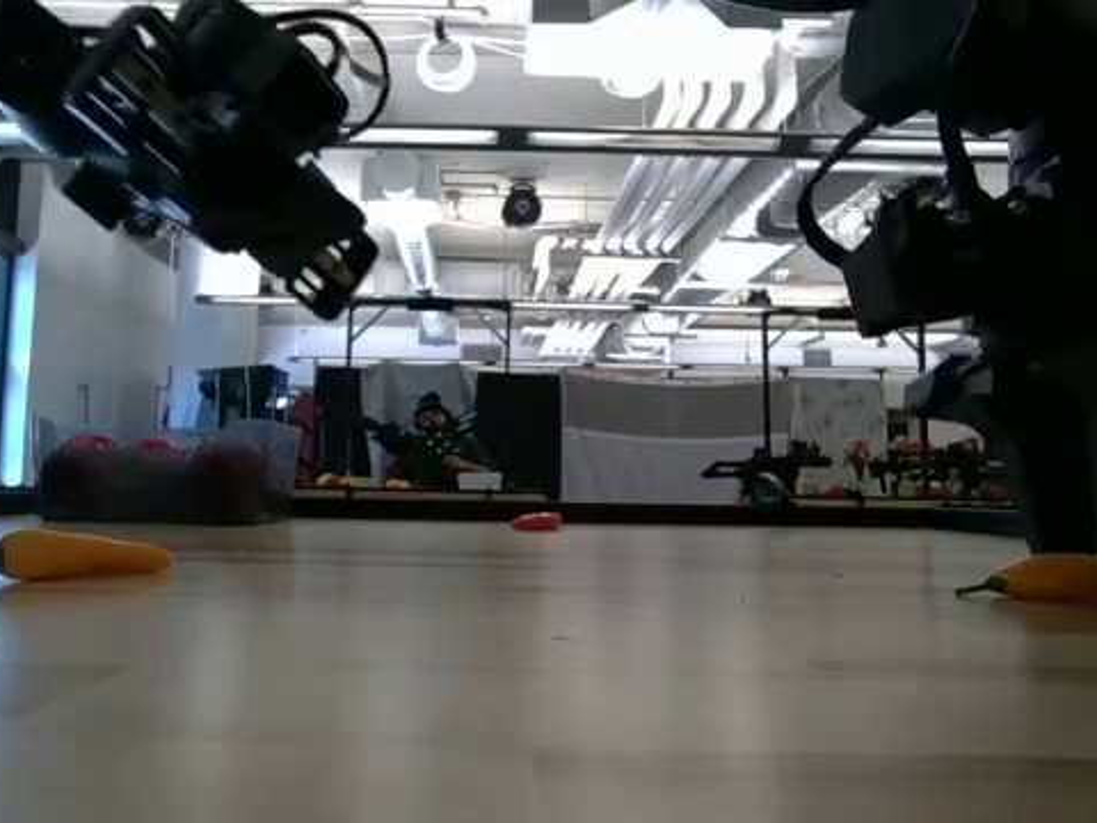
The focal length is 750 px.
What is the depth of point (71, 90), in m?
0.298
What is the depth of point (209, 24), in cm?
42.6
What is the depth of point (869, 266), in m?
0.277
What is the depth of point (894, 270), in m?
0.262
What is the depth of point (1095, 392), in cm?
23.5
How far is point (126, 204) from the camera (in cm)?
45.3
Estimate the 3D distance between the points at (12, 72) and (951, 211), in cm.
44.0
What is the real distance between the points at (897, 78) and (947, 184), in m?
0.043
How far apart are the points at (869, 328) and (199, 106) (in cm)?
32.5
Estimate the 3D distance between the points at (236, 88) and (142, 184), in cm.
7.2
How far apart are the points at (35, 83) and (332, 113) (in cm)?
15.6
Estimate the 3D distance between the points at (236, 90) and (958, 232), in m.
0.323
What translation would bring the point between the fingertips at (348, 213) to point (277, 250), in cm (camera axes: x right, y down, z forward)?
-4.1, 0.8, 3.6
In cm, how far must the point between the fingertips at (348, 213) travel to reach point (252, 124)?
7.0
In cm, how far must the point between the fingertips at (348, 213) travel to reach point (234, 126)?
7.2
